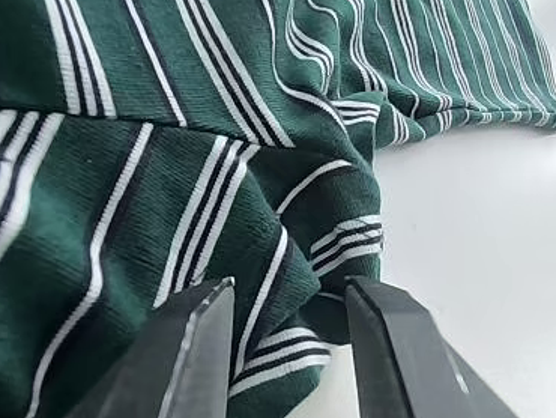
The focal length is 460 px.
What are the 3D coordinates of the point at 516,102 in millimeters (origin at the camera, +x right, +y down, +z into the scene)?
(139, -60, 280)

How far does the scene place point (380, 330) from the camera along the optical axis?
71 mm

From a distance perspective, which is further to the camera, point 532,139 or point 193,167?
point 532,139

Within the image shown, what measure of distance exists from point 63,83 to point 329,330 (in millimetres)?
83

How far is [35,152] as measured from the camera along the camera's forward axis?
0.295 ft

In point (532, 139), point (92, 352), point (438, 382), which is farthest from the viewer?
point (532, 139)

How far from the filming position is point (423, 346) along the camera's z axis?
0.067 metres

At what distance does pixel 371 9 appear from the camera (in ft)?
0.653

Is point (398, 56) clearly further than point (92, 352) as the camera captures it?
Yes

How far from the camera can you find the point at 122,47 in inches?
4.31

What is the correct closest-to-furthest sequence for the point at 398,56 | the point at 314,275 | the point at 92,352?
the point at 92,352
the point at 314,275
the point at 398,56

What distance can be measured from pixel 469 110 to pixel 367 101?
0.290ft

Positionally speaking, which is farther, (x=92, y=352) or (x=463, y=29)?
(x=463, y=29)

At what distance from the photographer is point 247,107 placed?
0.412 feet

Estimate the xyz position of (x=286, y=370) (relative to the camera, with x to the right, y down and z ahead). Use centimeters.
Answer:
(0.2, 3.9, 10.7)

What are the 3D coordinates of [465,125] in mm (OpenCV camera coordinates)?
(92, -40, 233)

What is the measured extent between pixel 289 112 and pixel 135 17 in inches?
1.73

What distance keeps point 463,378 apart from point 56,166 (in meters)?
0.083

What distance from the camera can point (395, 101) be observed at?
190mm

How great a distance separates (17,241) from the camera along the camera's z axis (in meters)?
0.078

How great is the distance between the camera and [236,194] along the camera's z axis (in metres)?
0.113

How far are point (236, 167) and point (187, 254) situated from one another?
2.5 cm

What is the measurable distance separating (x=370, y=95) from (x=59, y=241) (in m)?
0.124
